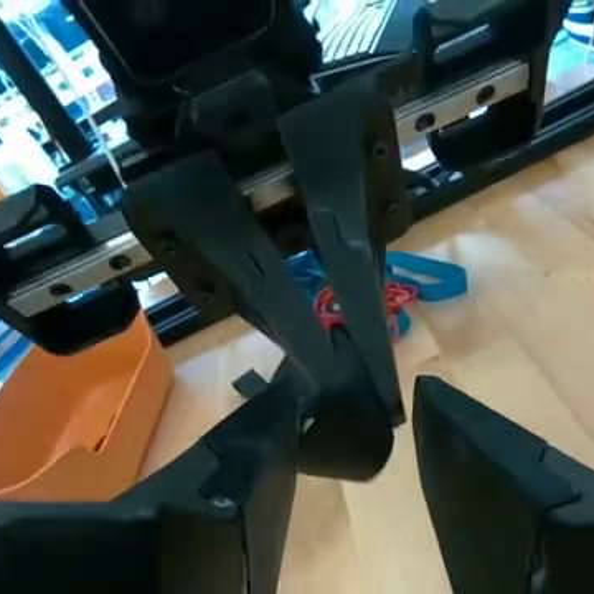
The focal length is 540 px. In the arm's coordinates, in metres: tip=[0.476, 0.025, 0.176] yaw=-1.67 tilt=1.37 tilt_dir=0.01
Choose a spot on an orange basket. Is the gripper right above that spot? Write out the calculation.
Orange basket: at (66, 461)
Spot straight below the gripper: (369, 407)
Error right in the picture ≈ -0.253 m
Error up in the picture ≈ 0.159 m, after correcting for the viewing angle (in raw pixels, the point is below the landing spot)
Picture right, in the arm's axes = (cos(yaw), sin(yaw)) = (cos(-1.67), sin(-1.67)) = (-0.099, -0.995)
Picture up, in the arm's axes = (-sin(yaw), cos(yaw)) = (0.995, -0.099)
Move = error right * picture right + error up * picture up = -0.253 * (-0.099, -0.995) + 0.159 * (0.995, -0.099) = (0.183, 0.236) m
Goal = tip + move = (0.476, 0.025) + (0.183, 0.236) = (0.659, 0.261) m
Length of the move = sqrt(0.183^2 + 0.236^2) = 0.299 m
Lined up (within 0.02 m)? 0.299 >= 0.02, so no
